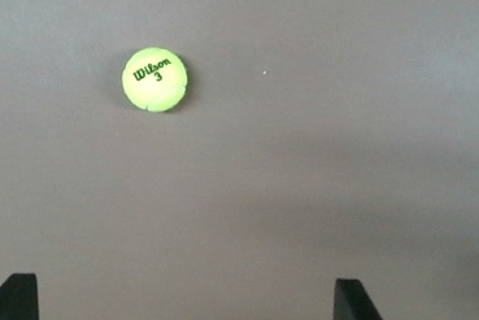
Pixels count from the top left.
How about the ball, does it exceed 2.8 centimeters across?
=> yes
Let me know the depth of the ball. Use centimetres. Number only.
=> 51.9
